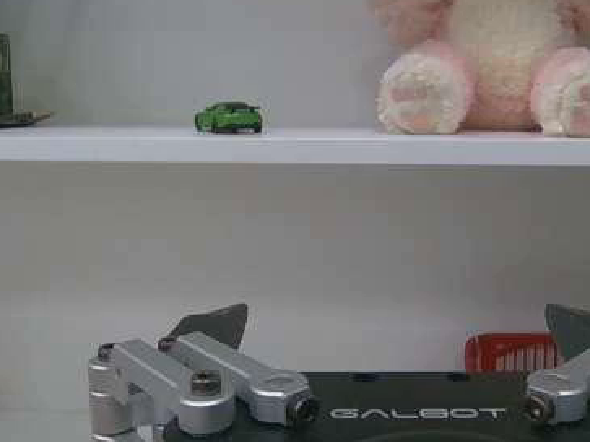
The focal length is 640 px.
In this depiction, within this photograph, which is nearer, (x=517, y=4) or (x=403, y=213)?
(x=517, y=4)

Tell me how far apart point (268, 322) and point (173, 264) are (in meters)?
0.128

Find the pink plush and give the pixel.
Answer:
(509, 13)

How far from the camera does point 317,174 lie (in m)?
0.703

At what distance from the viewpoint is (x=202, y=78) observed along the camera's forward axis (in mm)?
702

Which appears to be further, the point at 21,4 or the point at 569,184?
the point at 21,4

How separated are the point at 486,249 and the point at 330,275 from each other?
6.91 inches

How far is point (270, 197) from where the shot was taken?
71.7cm

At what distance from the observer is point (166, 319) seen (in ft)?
2.522

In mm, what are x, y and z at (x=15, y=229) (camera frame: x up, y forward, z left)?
(-8, 777, 321)

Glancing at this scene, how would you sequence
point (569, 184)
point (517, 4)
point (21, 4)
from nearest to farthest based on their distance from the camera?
point (517, 4), point (569, 184), point (21, 4)

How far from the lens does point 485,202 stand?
26.67 inches

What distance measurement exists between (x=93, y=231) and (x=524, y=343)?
1.643 feet

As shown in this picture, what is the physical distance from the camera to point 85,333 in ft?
2.588

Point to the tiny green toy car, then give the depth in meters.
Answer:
(229,116), 0.502 meters

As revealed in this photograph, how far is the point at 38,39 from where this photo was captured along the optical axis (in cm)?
72.6

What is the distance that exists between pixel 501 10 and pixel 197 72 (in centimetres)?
33.8

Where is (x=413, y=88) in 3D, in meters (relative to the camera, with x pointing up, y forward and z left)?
(0.100, 0.468, -0.089)

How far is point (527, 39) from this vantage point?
1.651 feet
